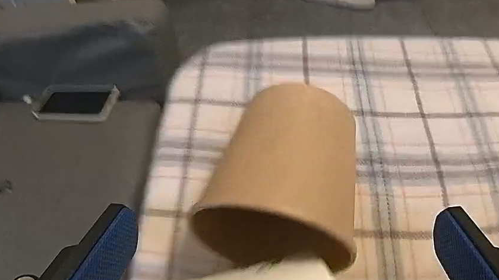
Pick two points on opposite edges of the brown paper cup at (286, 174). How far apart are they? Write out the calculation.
True size ~ 7.2 cm
Edge pixels: (214, 170), (354, 179)
Size in pixels = sqrt((354 - 214)**2 + (179 - 170)**2) = 140 px
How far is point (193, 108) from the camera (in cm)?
29.7
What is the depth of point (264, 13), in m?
1.206
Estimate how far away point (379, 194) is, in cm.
23.9
